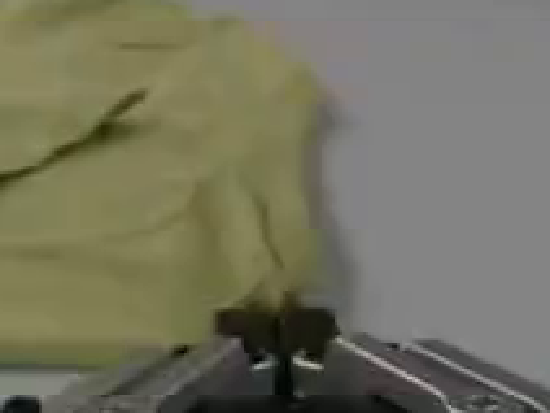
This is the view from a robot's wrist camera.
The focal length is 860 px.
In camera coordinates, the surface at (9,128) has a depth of 341 mm.
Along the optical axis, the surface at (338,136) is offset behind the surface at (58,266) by 87 mm.
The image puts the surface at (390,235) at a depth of 283 mm.
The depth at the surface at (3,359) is 227 mm.
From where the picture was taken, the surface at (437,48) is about 440 mm away.
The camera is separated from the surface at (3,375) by 223 mm.
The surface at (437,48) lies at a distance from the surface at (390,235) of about 187 mm.
